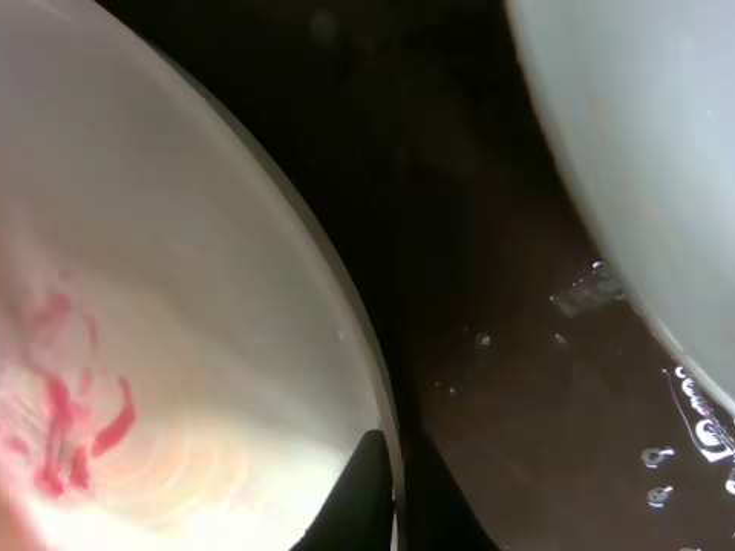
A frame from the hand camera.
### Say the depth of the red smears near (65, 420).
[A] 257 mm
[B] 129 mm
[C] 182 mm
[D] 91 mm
[B] 129 mm

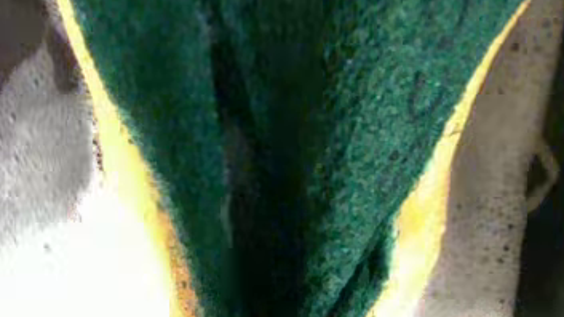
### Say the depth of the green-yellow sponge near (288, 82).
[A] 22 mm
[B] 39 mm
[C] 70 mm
[C] 70 mm

